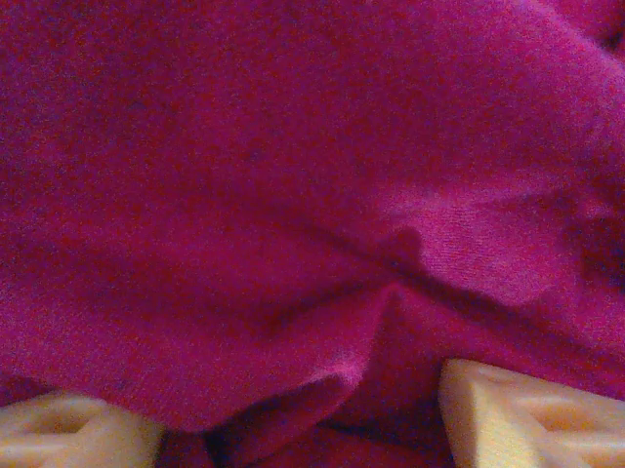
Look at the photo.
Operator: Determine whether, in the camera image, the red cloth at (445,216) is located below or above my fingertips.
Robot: Above
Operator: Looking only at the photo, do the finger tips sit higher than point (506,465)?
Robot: Yep
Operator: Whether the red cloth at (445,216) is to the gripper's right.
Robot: Yep
